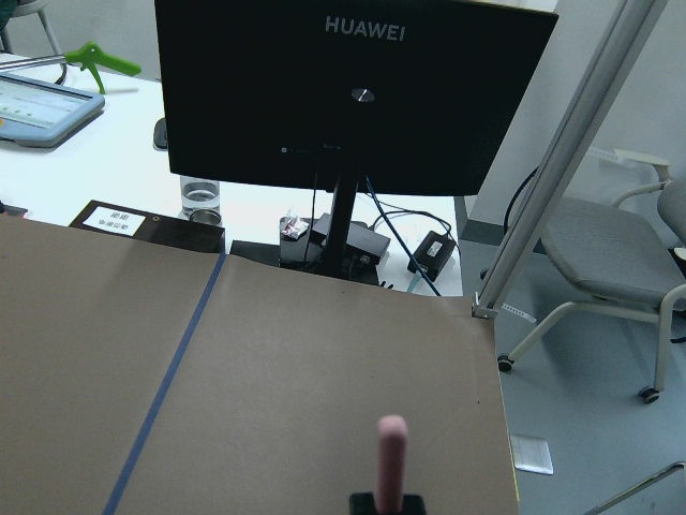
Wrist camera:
viewer distance to pixel (x=9, y=127) (cm): 100.1
pixel (x=639, y=431) depth estimate (cm): 159.4
pixel (x=310, y=464) camera distance (cm): 51.8
which farther pixel (x=452, y=218) or pixel (x=434, y=266): pixel (x=452, y=218)
lens-to-pixel (x=587, y=486) distance (cm): 143.4
